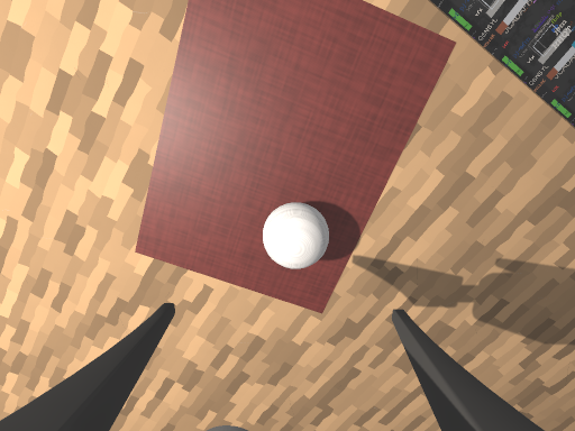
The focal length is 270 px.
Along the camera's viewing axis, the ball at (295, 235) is 0.203m out.
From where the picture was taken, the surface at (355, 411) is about 0.333m away.
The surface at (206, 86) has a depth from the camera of 0.222m.
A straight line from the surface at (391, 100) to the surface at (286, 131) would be 0.090m long.
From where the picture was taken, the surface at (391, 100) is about 0.223m away.
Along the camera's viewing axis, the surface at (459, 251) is 0.264m out.
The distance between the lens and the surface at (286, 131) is 0.232m.
